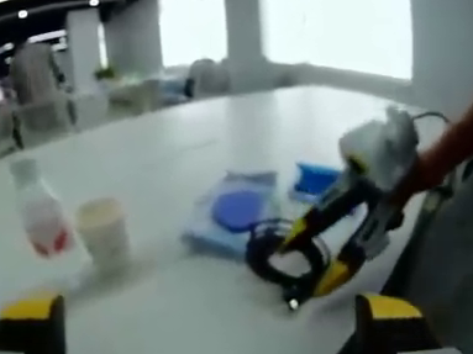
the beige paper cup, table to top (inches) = 3.1
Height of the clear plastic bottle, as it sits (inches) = 6.5
